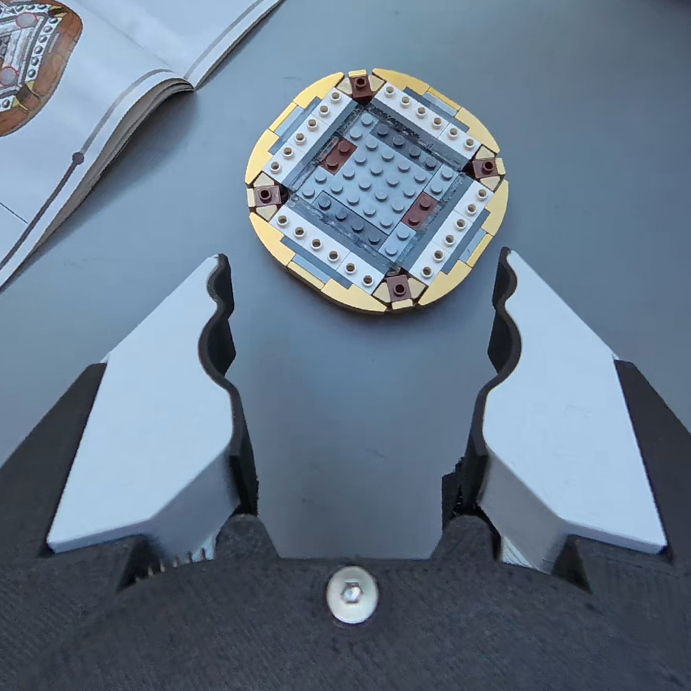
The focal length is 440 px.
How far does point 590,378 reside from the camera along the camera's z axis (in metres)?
0.08

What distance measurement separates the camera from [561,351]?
8.9 centimetres

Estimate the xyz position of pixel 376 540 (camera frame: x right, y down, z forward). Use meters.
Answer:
(0.012, 0.070, 0.171)

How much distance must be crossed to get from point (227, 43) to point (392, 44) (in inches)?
3.05

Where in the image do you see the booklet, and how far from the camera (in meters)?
[43,24], 0.172 meters

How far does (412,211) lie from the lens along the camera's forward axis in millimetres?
167

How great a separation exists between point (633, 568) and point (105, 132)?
20.8cm

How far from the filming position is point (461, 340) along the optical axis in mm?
179

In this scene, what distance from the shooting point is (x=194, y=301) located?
0.354ft

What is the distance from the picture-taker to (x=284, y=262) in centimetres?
16.4

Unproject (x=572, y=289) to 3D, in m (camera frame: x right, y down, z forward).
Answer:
(0.098, -0.025, 0.181)

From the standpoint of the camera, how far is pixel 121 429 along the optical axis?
7.9 centimetres

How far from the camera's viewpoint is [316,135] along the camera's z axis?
16.9 cm
